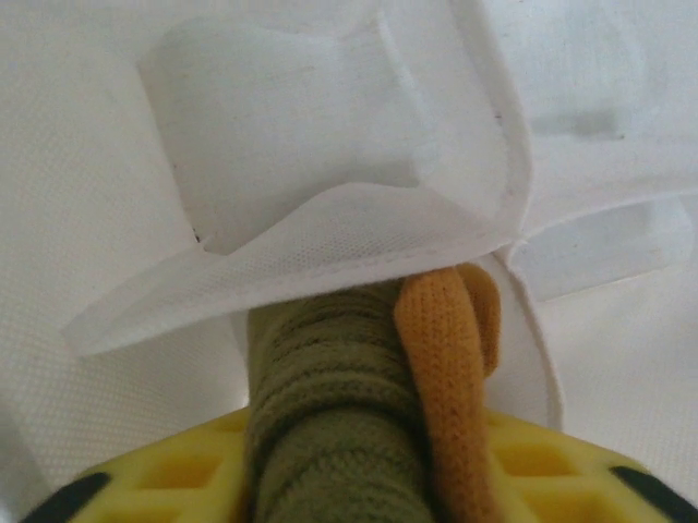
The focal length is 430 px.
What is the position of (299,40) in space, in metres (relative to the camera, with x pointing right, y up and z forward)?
(-0.017, 0.072, 0.139)

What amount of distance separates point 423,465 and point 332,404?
0.016 m

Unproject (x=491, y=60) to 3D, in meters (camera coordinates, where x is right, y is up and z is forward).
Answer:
(0.049, 0.070, 0.148)

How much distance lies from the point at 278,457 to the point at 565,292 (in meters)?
0.146

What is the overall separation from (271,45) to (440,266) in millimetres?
105

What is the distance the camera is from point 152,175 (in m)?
0.143

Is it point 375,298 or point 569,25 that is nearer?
point 375,298

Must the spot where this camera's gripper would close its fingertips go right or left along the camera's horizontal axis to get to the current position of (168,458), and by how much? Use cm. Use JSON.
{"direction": "left", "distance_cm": 3.2}

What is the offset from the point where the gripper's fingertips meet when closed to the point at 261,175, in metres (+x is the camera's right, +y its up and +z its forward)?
(-0.033, 0.065, 0.055)

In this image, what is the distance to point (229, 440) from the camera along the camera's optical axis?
0.238 feet

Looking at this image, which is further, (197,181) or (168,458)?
(197,181)

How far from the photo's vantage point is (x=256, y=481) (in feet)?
0.211

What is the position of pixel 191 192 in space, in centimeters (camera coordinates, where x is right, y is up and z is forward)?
(-5.6, 2.4, 14.9)

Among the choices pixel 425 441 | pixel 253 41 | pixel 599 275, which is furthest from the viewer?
pixel 599 275

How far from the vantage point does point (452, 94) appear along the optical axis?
0.149 metres

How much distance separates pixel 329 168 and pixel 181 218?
5.4 centimetres

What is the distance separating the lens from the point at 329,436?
0.198 feet

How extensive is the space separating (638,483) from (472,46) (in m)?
0.136

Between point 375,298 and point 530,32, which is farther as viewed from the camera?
point 530,32

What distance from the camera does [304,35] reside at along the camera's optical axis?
0.455 feet

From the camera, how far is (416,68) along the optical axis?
0.476 feet

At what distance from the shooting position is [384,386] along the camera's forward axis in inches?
2.60

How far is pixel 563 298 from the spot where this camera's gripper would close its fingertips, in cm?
11.5

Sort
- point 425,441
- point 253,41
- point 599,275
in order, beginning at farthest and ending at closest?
point 599,275 > point 253,41 > point 425,441

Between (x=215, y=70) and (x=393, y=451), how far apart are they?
12.9 cm

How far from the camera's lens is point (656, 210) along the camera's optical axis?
6.62 inches

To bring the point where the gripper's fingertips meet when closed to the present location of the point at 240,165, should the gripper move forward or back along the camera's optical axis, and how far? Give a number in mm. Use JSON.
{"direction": "forward", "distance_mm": 54}
